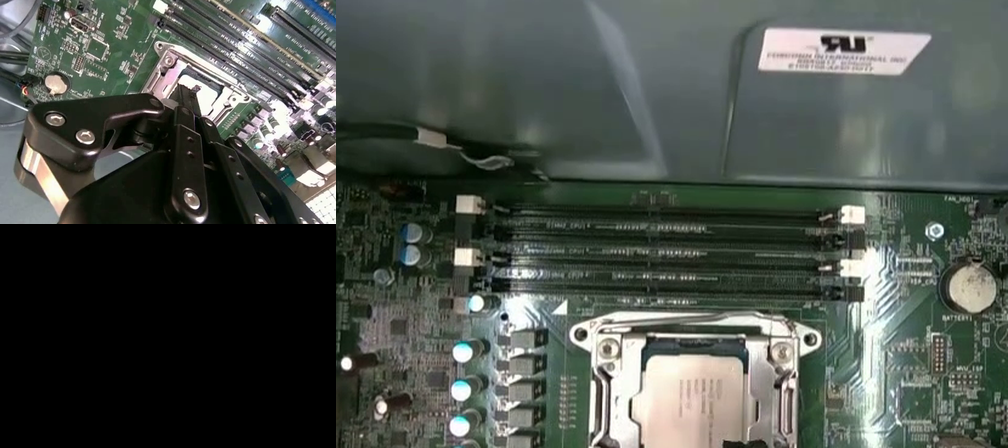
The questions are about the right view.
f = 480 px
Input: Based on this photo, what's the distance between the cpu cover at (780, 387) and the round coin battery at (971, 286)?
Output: 8.8cm
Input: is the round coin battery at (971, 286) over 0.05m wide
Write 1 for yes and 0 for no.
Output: 0
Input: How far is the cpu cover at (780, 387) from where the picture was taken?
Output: 19.2cm
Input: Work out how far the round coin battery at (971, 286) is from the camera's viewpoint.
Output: 19.6cm
